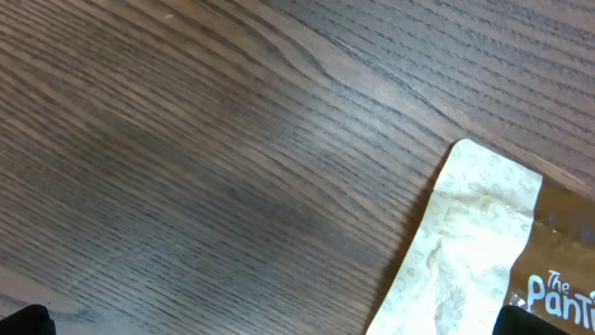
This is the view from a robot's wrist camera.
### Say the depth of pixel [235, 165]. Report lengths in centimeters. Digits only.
18.5

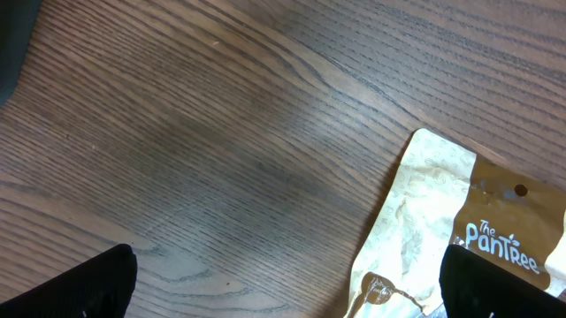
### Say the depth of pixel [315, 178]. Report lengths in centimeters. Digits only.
19.1

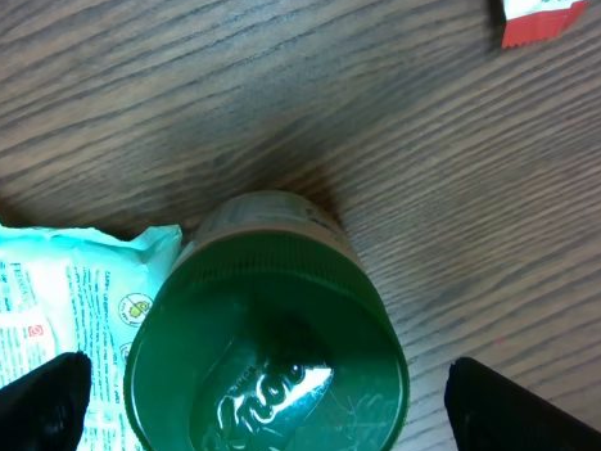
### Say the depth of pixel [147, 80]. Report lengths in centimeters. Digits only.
15.2

